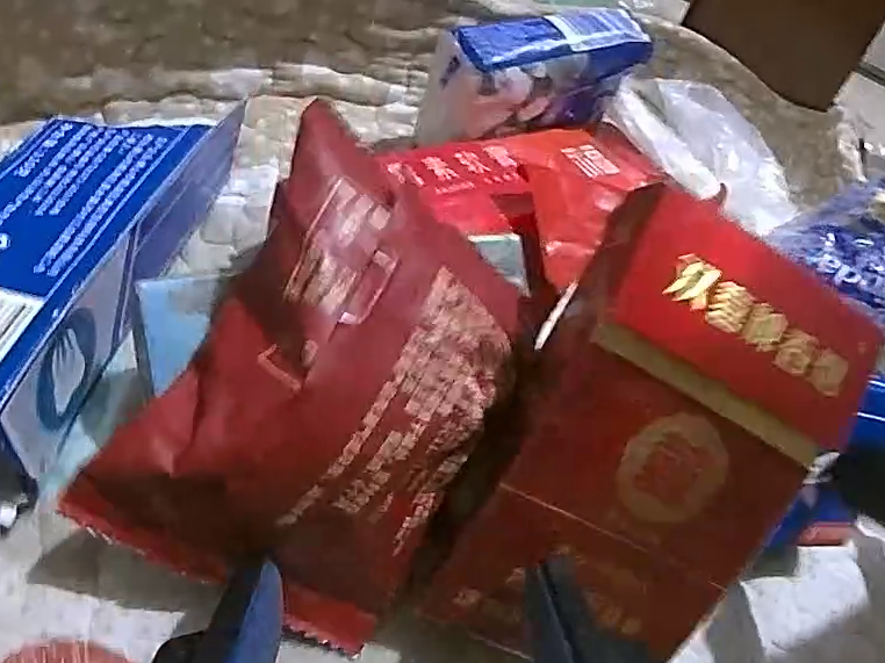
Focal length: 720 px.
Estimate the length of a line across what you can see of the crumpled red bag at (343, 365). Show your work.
Actual size ~ 7.3 cm
Endpoints: (211, 578), (436, 217)
Size in the image = sqrt((436 - 211)**2 + (578 - 217)**2) = 425 px
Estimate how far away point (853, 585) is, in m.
0.181
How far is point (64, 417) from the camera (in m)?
0.141
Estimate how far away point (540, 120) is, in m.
0.212
